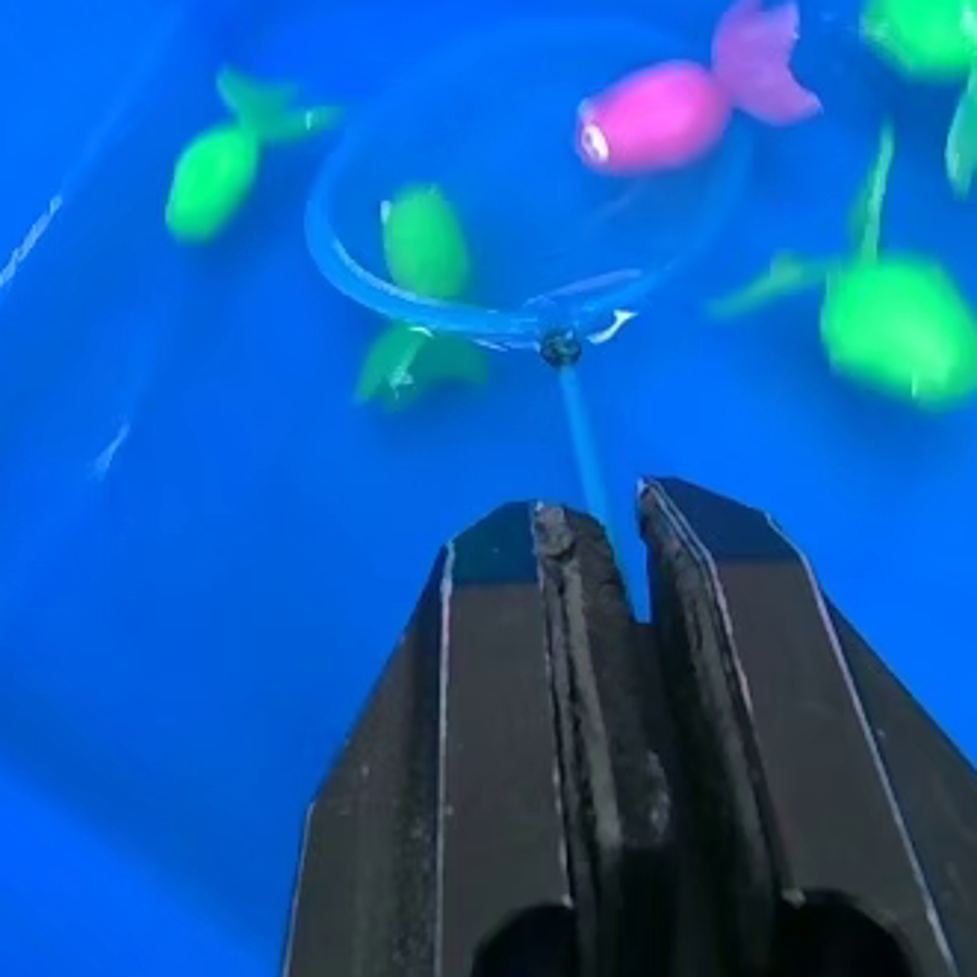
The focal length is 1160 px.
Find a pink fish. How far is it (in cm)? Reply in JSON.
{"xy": [659, 110], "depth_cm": 17.8}
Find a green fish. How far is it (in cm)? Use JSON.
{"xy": [423, 246], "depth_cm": 18.0}
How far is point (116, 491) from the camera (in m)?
0.21
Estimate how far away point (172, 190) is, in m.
0.23
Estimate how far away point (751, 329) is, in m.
0.17
